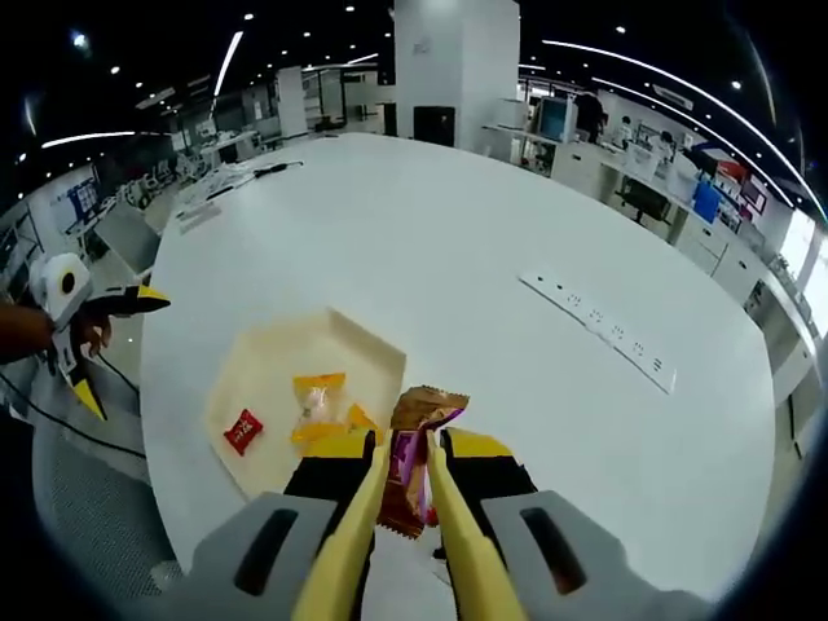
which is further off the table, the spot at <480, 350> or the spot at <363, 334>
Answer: the spot at <363, 334>
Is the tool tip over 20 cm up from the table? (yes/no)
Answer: no
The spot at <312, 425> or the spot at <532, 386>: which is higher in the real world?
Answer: the spot at <312, 425>
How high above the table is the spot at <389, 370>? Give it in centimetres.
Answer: approximately 1.6 cm
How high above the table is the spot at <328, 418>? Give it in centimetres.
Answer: approximately 3.1 cm
